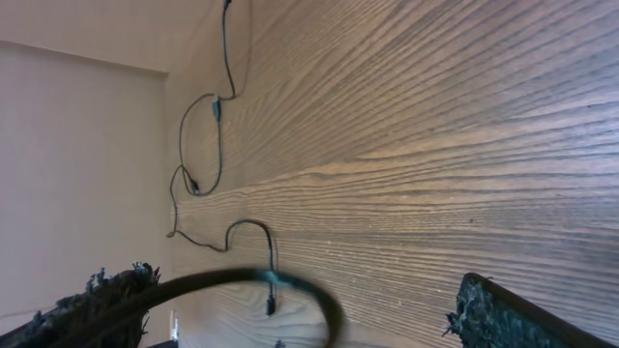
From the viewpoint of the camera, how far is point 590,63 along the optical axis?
16.7 cm

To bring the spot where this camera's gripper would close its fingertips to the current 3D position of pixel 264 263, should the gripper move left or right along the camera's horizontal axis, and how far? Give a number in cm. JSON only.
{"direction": "left", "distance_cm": 6.2}

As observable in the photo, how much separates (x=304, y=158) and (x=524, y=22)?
24.3 cm

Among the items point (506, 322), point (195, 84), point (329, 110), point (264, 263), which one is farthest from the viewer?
point (195, 84)

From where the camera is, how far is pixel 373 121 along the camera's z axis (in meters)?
0.289

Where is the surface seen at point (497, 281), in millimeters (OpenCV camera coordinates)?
(126, 72, 205)

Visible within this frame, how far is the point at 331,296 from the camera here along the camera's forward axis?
1.119ft

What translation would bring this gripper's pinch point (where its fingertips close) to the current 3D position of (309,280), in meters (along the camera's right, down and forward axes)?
(0.004, 0.094, 0.277)

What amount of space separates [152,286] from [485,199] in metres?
0.205

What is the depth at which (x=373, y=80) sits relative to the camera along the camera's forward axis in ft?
0.947

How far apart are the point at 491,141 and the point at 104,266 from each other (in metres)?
0.904

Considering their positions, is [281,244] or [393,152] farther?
[281,244]

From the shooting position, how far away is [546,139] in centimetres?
18.3

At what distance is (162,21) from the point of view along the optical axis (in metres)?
0.670

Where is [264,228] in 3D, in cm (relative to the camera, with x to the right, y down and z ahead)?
(-6.1, 8.1, 45.4)

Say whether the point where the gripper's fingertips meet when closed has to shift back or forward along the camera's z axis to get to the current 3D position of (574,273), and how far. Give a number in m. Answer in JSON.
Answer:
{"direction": "forward", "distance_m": 0.079}

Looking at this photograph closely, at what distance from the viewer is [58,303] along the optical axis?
72.7 centimetres

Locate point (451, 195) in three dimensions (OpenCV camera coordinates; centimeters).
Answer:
(10.6, 1.7, 23.1)

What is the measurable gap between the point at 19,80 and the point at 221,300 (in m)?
0.722

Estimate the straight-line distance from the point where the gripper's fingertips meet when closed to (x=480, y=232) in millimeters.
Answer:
168

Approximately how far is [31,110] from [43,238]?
31.0 centimetres

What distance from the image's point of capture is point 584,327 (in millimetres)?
171

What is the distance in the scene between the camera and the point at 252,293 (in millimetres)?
492

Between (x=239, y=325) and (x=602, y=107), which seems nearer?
(x=602, y=107)

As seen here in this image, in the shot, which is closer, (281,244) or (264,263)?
(281,244)

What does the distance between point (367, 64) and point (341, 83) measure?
0.036 m

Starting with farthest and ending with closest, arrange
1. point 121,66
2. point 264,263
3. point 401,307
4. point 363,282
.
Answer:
point 121,66 > point 264,263 > point 363,282 > point 401,307
